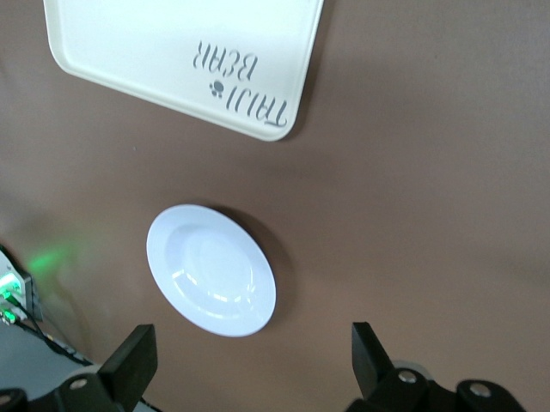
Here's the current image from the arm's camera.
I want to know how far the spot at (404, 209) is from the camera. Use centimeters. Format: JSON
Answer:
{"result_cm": 36.5}
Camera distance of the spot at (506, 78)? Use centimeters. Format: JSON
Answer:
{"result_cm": 28.6}
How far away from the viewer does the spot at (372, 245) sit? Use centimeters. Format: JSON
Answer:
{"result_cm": 39.7}
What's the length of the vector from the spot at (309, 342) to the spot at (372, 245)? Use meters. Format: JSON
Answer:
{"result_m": 0.199}
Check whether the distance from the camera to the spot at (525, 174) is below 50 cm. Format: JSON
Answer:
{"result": true}
